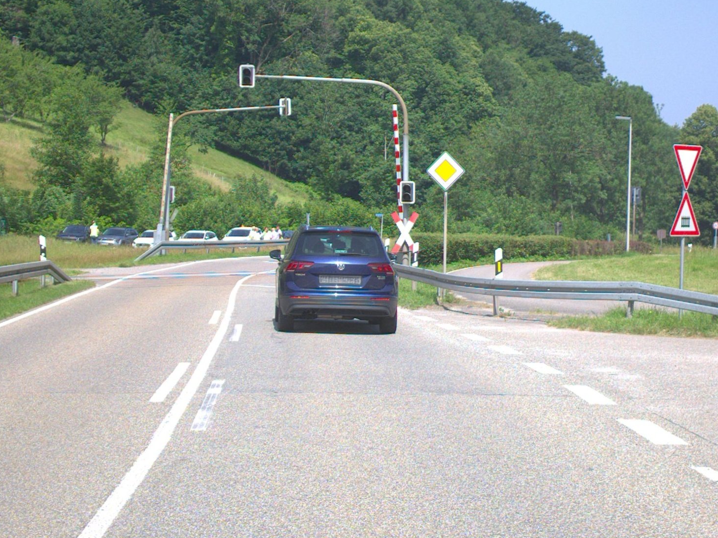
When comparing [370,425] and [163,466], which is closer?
[163,466]

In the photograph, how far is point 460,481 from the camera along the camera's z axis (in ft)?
34.3

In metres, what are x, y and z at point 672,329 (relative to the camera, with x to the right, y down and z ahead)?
(4.97, 0.95, 26.53)

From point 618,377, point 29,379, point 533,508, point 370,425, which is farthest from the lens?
point 618,377

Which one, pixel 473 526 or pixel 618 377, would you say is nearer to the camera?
pixel 473 526

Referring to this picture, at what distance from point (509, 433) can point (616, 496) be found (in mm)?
3132

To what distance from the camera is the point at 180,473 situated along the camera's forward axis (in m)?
10.7

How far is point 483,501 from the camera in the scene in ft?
31.7

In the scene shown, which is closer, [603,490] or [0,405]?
[603,490]

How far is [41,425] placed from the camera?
1338 centimetres

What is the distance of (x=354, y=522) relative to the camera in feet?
29.3

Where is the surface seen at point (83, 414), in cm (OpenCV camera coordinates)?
(-229, 121, 1403)

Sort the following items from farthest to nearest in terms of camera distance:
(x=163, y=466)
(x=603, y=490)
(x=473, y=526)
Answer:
(x=163, y=466) → (x=603, y=490) → (x=473, y=526)

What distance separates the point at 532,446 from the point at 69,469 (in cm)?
345

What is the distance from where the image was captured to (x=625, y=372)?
19267 mm

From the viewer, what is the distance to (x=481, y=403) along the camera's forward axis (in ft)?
50.0

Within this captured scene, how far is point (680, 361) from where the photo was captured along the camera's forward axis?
20899mm

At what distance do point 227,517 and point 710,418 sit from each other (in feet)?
21.9

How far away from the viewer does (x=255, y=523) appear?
8889 mm

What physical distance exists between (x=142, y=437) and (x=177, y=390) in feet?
11.8

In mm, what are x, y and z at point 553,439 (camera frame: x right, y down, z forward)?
(1461, 1279, 12634)

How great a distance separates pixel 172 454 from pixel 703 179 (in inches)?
689

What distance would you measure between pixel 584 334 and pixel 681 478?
1565 centimetres
